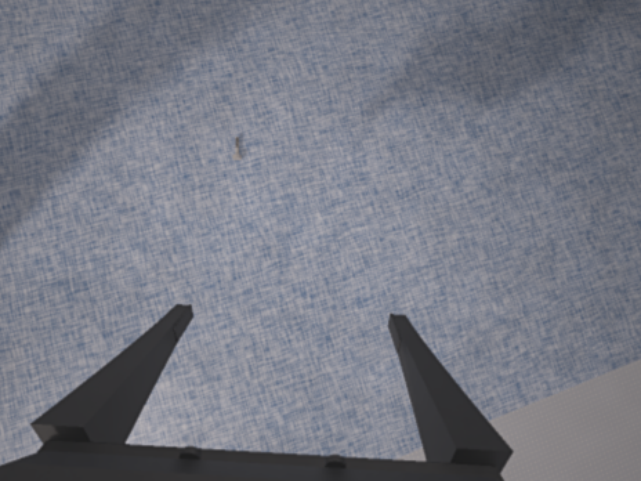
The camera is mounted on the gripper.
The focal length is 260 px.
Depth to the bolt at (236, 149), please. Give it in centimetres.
28.5 centimetres.

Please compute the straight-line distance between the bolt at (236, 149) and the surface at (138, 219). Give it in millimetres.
Roughly 129 millimetres.

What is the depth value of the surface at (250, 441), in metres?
It's about 0.275 metres away.

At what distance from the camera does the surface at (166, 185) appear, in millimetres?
279 millimetres, roughly.

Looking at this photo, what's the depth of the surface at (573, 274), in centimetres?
Estimated at 33.9 centimetres.

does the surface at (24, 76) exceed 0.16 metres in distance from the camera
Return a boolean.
True

